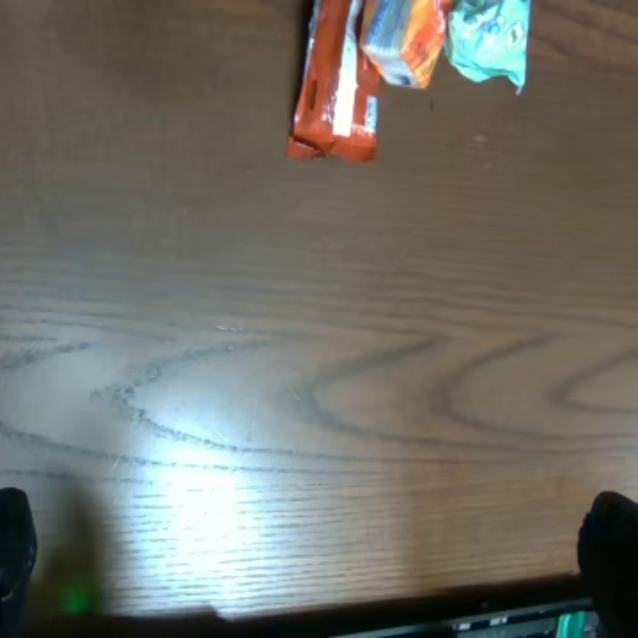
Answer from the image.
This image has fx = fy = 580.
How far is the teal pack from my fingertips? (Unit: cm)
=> Around 28.9 centimetres.
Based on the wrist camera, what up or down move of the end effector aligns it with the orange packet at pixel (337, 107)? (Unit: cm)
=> Up by 3.9 centimetres.
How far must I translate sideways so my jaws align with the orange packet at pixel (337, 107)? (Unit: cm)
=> Right by 1.8 centimetres.
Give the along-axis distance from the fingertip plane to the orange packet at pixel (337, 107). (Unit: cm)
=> Around 25.5 centimetres.
